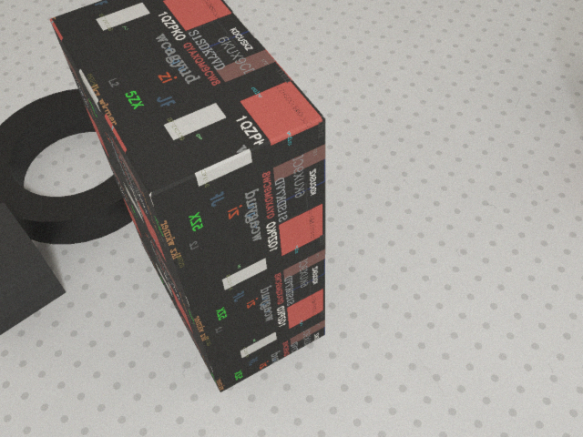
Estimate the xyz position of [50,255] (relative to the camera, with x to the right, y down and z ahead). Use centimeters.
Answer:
(-14.7, 2.2, 39.2)

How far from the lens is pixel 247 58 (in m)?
0.24

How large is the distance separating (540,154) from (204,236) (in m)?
0.28

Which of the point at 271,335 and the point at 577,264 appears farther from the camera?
the point at 577,264

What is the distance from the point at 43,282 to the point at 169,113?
7.15 inches

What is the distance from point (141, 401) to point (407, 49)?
12.51 inches

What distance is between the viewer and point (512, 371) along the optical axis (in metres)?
0.34

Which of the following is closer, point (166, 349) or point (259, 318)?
point (259, 318)

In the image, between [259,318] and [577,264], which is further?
[577,264]

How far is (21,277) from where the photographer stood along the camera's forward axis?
1.128ft

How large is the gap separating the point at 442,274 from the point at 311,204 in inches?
5.90

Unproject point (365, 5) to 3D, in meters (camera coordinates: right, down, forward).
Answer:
(0.060, -0.173, 0.523)

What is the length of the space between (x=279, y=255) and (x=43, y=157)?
0.24 metres

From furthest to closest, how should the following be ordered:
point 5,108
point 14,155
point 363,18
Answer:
point 363,18 → point 5,108 → point 14,155

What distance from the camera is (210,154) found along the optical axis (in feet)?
0.69

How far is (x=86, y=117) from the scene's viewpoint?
440 millimetres

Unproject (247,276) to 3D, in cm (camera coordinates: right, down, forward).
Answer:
(-1.8, 2.4, 26.6)

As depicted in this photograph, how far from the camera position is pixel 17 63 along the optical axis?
49.9 centimetres

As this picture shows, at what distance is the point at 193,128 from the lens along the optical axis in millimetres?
216

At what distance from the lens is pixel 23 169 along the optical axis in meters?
0.43

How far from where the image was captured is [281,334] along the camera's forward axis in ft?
1.06

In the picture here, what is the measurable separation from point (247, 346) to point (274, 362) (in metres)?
0.04

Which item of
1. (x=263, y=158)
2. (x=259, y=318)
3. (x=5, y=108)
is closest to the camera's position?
(x=263, y=158)
